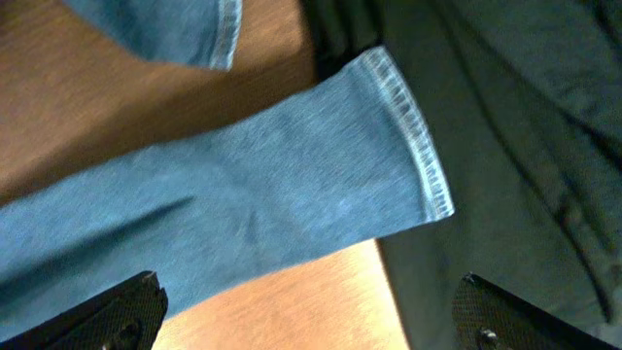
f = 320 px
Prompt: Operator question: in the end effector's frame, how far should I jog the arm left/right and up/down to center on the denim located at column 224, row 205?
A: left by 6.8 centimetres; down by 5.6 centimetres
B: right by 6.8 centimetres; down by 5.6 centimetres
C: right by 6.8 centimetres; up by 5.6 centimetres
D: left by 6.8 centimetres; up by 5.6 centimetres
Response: A

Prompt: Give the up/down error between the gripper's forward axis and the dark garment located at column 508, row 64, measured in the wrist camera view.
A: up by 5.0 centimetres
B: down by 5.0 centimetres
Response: A

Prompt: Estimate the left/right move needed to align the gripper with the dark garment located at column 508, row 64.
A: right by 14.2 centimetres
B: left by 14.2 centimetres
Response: A

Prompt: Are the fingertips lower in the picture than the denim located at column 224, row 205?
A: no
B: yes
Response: B

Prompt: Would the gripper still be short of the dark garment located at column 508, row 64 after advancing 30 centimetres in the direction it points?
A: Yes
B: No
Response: B

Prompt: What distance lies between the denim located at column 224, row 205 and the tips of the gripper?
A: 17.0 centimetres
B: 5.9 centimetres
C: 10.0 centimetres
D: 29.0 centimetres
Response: A

